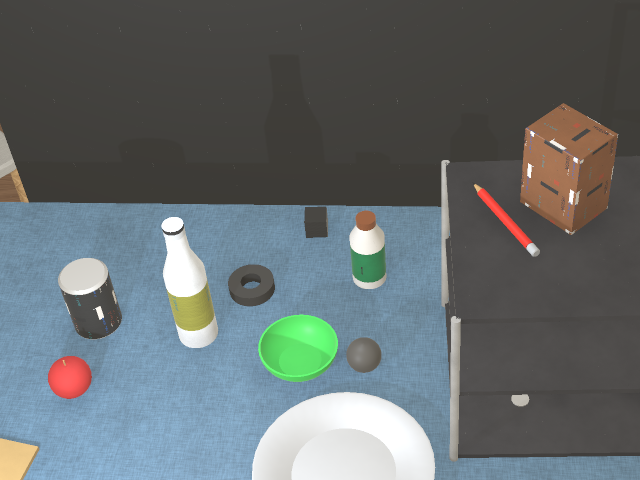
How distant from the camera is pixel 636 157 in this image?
1.45m

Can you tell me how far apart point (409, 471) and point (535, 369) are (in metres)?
0.22

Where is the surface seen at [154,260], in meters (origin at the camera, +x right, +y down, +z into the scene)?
(-0.268, 0.033, 1.793)

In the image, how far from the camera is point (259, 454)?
149.6 cm

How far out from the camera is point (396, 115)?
75.13 inches

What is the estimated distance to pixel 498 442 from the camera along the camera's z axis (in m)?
1.49

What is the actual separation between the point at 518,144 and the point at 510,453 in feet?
2.12

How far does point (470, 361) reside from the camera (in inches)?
55.69

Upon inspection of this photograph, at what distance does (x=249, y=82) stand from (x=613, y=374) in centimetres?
82.6

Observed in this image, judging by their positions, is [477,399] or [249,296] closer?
[477,399]

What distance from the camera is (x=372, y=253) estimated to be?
1658mm

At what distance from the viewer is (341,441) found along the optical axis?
151.5 centimetres

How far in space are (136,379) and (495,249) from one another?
586 mm

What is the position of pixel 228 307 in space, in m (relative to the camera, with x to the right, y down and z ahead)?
(-0.141, 0.104, 1.709)

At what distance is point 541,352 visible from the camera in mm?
1416

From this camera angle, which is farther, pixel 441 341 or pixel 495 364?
pixel 441 341

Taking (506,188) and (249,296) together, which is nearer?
(506,188)
